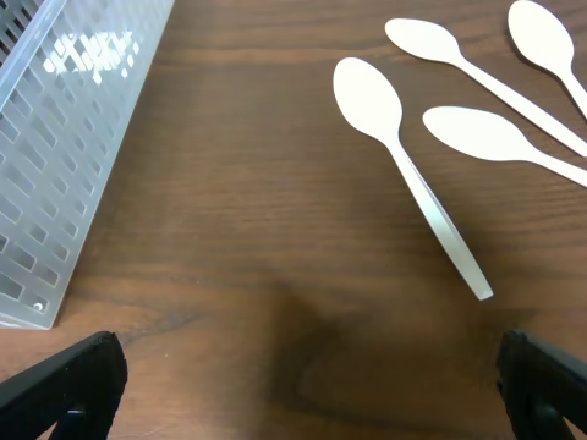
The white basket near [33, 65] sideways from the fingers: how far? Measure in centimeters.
12.2 left

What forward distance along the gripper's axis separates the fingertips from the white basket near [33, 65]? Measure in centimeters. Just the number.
11.7

